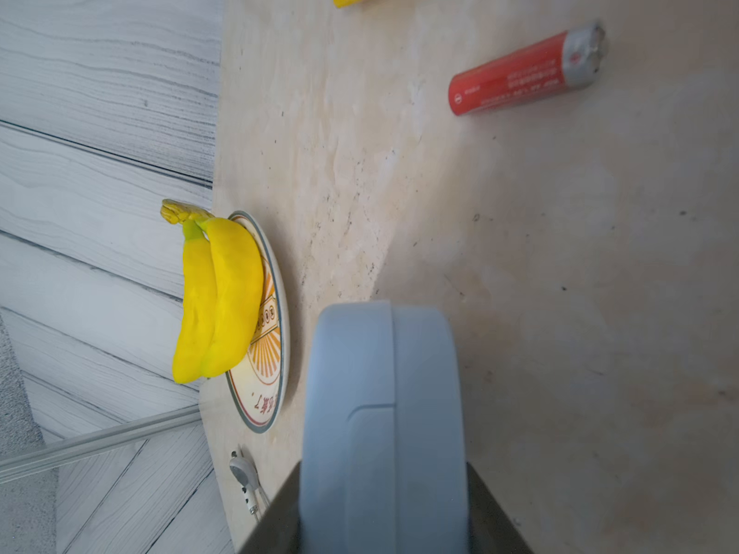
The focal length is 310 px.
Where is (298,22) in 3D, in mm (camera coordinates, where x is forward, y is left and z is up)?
(218, 48, 159)

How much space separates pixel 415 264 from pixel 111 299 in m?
0.55

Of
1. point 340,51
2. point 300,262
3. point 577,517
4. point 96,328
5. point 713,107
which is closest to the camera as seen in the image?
point 713,107

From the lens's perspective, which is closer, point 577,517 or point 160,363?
point 577,517

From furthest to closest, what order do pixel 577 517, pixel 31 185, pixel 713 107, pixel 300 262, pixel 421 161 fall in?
pixel 31 185 > pixel 300 262 > pixel 421 161 > pixel 577 517 > pixel 713 107

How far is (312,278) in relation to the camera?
0.714 ft

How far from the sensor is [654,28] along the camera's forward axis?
0.08 metres

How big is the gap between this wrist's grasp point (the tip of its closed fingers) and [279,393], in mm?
173

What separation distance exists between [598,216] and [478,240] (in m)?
0.04

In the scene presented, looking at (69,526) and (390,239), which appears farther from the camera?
(69,526)

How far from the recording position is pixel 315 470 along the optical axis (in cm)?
6.5

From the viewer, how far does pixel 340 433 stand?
6.7 centimetres

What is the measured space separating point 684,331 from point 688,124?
4.7cm

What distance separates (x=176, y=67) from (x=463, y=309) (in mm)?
458

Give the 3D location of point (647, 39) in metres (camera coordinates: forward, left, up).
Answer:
(0.081, -0.071, 0.057)

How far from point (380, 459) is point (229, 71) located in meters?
0.37

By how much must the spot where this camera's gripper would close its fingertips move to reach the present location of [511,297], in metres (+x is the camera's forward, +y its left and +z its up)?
(0.017, -0.049, 0.048)

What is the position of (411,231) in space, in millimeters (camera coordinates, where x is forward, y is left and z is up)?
(144, -20, 19)

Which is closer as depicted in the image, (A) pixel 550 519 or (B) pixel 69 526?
(A) pixel 550 519

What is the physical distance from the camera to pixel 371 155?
165 millimetres

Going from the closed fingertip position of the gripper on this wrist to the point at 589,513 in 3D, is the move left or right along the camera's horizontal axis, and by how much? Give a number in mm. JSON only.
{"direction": "right", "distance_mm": 67}

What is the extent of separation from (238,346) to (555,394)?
253 millimetres

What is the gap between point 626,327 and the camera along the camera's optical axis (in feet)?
0.28

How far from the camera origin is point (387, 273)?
159 mm

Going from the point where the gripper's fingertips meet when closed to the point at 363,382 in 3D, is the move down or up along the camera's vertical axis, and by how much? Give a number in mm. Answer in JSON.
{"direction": "up", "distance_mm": 33}

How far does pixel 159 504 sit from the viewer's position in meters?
0.56

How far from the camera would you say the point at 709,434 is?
0.07 m
